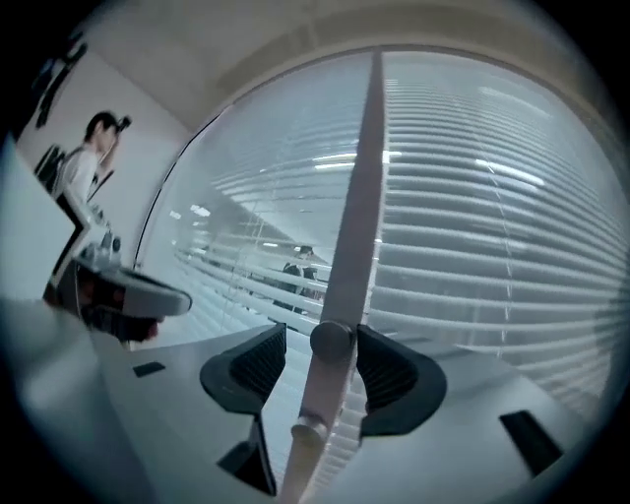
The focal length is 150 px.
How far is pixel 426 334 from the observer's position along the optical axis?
8.7 centimetres

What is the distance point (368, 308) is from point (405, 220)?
0.269ft

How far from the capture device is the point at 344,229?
12.9cm

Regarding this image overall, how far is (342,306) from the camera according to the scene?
0.359ft

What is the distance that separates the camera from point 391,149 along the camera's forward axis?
141 mm

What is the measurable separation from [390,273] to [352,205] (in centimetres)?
6.9

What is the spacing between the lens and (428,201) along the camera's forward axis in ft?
0.38

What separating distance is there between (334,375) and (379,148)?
0.23 m

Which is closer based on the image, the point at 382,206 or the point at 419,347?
the point at 419,347

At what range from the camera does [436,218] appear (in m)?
0.11

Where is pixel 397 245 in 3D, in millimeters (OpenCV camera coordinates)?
(68, -4, 115)

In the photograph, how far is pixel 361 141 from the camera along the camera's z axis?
0.15 metres

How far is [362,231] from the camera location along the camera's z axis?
121 millimetres

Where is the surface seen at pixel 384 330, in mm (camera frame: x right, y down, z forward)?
(53, 62, 101)

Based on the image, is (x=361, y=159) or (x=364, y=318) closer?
(x=364, y=318)

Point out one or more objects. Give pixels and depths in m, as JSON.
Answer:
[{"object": "knob", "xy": [332, 342], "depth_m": 0.106}]

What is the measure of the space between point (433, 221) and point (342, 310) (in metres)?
0.11
